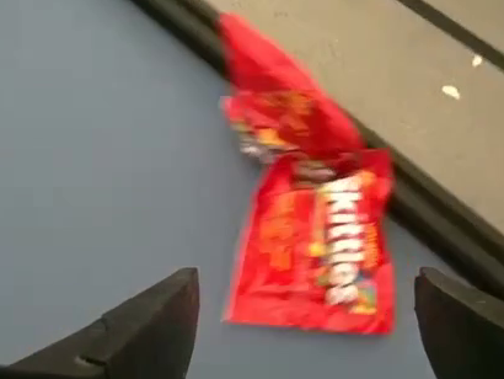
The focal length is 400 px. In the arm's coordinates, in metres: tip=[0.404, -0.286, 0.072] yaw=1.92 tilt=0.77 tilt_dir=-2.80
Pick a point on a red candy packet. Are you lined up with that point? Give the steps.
Red candy packet: pixel (314, 246)
Spot straight below the gripper: (296, 316)
Offset right in the picture ≈ 0.008 m
Offset up in the picture ≈ 0.028 m
Picture right, in the arm's axes = (cos(yaw), sin(yaw)) = (cos(1.92), sin(1.92)) = (-0.342, 0.940)
Picture up, in the arm's axes = (-sin(yaw), cos(yaw)) = (-0.940, -0.342)
Move = offset right · picture right + offset up · picture up = 0.008 · (-0.342, 0.940) + 0.028 · (-0.940, -0.342) = (-0.029, -0.002) m
New position = tip + move = (0.404, -0.286) + (-0.029, -0.002) = (0.375, -0.288) m
Distance to move = √((-0.029)² + (-0.002)²) = 0.029 m
Lined up (within 0.02 m)? 0.029 ≥ 0.02, so no
